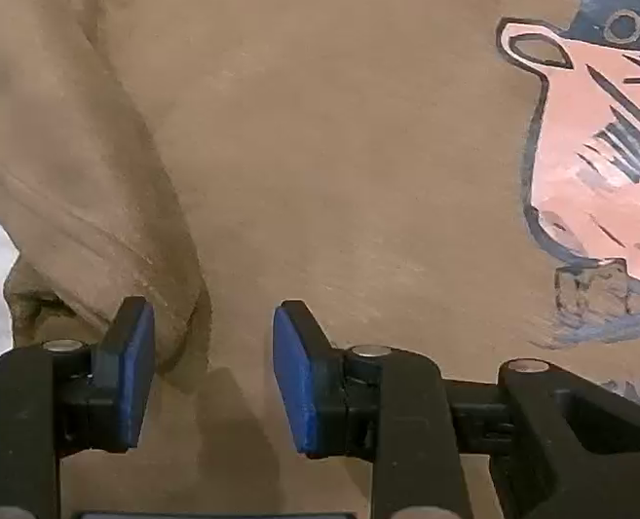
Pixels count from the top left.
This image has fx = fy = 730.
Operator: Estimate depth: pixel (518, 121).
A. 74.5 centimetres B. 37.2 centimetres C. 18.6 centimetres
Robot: C
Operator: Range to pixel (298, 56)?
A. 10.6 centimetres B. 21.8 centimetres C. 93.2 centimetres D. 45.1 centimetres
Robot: B
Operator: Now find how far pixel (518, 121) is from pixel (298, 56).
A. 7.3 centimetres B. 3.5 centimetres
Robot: A
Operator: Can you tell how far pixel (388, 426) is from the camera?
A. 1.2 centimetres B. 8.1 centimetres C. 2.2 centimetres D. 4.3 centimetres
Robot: B
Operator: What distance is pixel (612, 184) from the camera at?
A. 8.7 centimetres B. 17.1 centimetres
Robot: B
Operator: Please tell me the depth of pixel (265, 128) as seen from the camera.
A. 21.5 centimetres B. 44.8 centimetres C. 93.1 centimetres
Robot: A
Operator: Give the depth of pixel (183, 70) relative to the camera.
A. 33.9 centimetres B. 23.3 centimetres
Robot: B
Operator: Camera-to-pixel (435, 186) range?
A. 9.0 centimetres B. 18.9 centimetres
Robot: B
